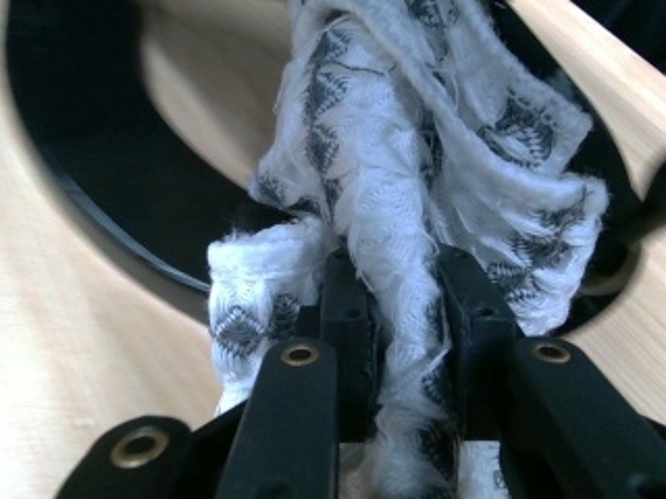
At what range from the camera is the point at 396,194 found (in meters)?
0.089

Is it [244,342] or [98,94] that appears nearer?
[244,342]

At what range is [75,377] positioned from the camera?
108 millimetres

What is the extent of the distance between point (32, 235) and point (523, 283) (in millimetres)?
125

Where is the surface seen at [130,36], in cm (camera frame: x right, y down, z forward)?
(-7.8, -8.2, 17.7)

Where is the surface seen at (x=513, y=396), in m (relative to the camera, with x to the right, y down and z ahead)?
(0.027, 0.022, 0.067)

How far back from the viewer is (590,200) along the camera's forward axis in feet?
0.307

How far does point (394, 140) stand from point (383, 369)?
0.046m

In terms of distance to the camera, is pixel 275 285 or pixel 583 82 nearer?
pixel 275 285

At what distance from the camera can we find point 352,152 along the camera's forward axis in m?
0.092

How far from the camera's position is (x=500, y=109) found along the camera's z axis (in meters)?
0.102

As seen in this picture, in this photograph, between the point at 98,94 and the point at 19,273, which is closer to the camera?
the point at 19,273

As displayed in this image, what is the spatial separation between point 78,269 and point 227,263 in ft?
0.183

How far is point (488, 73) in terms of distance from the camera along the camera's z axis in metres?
0.102

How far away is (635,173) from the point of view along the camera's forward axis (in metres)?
0.240

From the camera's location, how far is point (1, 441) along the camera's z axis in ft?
0.320

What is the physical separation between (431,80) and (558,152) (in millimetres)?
33

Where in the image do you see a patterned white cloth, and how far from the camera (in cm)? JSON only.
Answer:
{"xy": [419, 156], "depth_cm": 9.5}
